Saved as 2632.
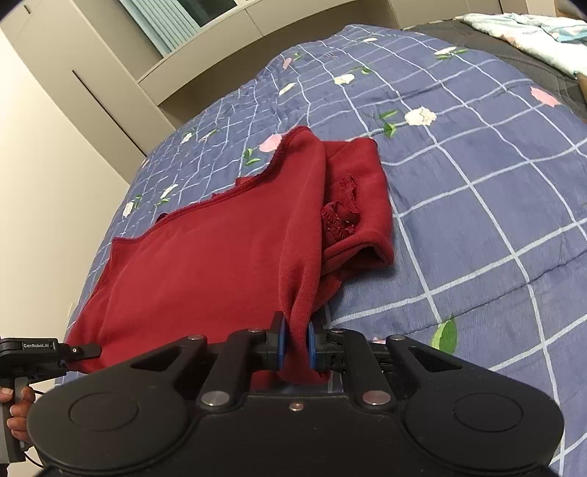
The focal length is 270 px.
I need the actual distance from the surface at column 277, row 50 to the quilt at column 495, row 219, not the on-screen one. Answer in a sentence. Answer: As the crow flies, the surface at column 277, row 50 to the quilt at column 495, row 219 is 1.70 m.
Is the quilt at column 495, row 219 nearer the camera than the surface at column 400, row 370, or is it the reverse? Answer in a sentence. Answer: Between the quilt at column 495, row 219 and the surface at column 400, row 370, the one more in the foreground is the surface at column 400, row 370.
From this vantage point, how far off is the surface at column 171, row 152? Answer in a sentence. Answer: The camera sees the surface at column 171, row 152 at a depth of 0.71 m.
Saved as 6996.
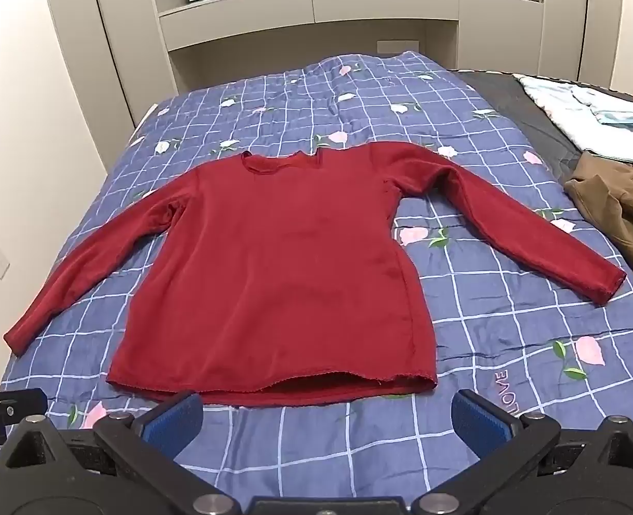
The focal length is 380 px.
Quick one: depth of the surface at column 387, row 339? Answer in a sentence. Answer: The range from the camera to the surface at column 387, row 339 is 0.39 m.
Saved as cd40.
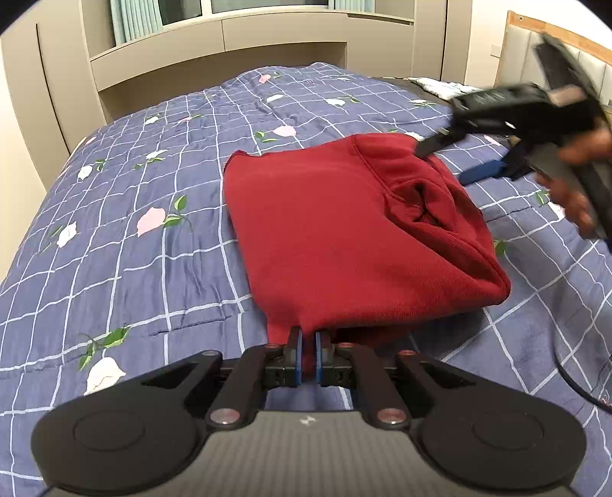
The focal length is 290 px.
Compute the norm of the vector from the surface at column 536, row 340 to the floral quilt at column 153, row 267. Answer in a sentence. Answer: The surface at column 536, row 340 and the floral quilt at column 153, row 267 are 0.36 m apart.
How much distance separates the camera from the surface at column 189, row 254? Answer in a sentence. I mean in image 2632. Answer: In camera coordinates, the surface at column 189, row 254 has a depth of 0.26 m.
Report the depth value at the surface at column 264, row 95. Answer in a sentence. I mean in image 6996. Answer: The range from the camera to the surface at column 264, row 95 is 1.09 m.
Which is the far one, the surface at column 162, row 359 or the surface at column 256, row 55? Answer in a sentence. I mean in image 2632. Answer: Looking at the surface at column 162, row 359 and the surface at column 256, row 55, the one further back is the surface at column 256, row 55.
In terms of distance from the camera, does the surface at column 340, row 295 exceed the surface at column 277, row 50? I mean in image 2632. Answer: no
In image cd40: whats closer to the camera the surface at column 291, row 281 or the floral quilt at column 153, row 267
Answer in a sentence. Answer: Comparing the surface at column 291, row 281 and the floral quilt at column 153, row 267, the smaller distance from the camera belongs to the surface at column 291, row 281.
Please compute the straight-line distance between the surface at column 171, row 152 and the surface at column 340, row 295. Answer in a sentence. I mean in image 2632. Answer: Measured in 3D, the distance from the surface at column 171, row 152 to the surface at column 340, row 295 is 0.74 m.
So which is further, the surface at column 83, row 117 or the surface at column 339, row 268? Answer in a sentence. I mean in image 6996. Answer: Of the surface at column 83, row 117 and the surface at column 339, row 268, the one with the larger depth is the surface at column 83, row 117.
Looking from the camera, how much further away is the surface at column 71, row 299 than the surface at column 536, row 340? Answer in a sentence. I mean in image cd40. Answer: The offset in depth of the surface at column 71, row 299 relative to the surface at column 536, row 340 is 0.06 m.
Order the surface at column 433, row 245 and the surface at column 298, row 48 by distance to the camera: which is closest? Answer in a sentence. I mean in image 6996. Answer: Checking the surface at column 433, row 245 against the surface at column 298, row 48, the one with less depth is the surface at column 433, row 245.
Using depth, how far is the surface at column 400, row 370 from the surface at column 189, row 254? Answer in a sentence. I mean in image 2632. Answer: The real-world distance between the surface at column 400, row 370 and the surface at column 189, row 254 is approximately 0.24 m.
